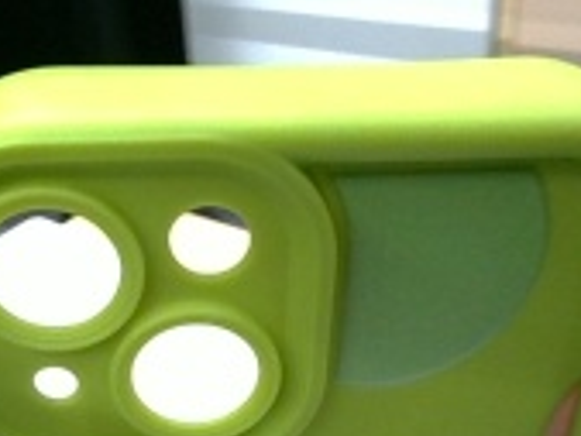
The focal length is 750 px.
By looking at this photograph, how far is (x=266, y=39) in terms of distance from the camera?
172.4 cm

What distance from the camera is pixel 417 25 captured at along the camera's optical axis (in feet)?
4.934

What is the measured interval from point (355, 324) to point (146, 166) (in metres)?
0.027

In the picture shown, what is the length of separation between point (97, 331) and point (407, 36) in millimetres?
1520

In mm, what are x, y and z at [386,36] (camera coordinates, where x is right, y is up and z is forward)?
(189, 368, 1551)

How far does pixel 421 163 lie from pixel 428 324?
18 mm

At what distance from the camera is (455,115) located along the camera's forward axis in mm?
69

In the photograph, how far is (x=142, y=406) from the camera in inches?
3.01

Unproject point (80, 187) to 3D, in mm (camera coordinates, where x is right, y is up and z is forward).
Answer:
(-20, 3, 68)

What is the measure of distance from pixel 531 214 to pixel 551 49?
1.443 m

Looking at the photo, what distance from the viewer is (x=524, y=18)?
4.638 ft

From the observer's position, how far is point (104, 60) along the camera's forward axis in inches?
61.00

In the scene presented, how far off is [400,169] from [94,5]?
154.3 centimetres

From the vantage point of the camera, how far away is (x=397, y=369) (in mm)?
81

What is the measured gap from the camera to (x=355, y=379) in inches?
3.18

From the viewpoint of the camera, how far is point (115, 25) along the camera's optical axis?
60.55 inches

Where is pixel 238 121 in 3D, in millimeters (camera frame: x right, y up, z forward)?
(-5, 9, 67)

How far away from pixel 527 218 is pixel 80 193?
4.3 cm
